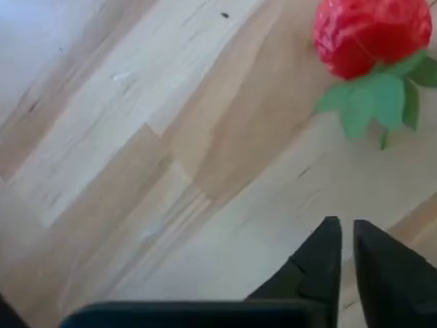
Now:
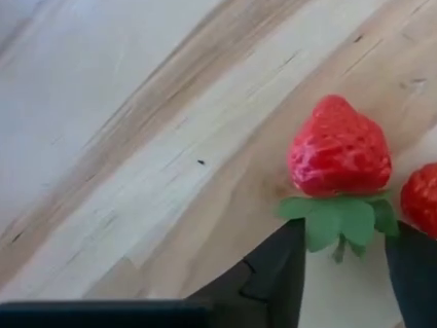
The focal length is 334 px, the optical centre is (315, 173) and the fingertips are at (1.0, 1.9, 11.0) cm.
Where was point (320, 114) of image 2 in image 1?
out of view
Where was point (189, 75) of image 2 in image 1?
out of view
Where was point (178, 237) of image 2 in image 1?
[202, 99]
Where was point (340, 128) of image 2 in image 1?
out of view
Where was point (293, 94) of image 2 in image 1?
out of view
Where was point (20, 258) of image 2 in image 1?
[37, 129]
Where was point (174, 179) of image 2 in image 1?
[196, 35]
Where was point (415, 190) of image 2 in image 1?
out of view
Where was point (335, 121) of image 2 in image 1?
out of view
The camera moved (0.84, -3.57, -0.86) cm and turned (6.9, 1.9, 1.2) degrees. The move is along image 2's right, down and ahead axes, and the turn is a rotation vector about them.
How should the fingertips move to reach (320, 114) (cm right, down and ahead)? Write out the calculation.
Same point in image 1: out of view, so can't triangulate
Estimated depth ≈ 10.1 cm
Right of the camera = (x − centre x) × depth / focal length = (320 − 315) × 10.1 / 334 = 0.2 cm
Down from the camera = (y − centre y) × depth / focal length = (114 − 173) × 10.1 / 334 = -1.8 cm
Offset = (right, down, depth) − fingertips = (0.2, -1.8, 10.1) − (1.0, 1.9, 11.0) = (-0.8, -3.7, -0.9) cm
Would closing now pinch that exact spot? no
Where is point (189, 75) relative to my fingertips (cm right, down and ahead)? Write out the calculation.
Same point in image 1: out of view, so can't triangulate
Estimated depth ≈ 12.5 cm
Right of the camera = (x − centre x) × depth / focal length = (189 − 315) × 12.5 / 334 = -4.7 cm
Down from the camera = (y − centre y) × depth / focal length = (75 − 173) × 12.5 / 334 = -3.7 cm
Offset = (right, down, depth) − fingertips = (-4.7, -3.7, 12.5) − (1.0, 1.9, 11.0) = (-5.7, -5.6, 1.5) cm
Would closing now pinch that exact spot? no
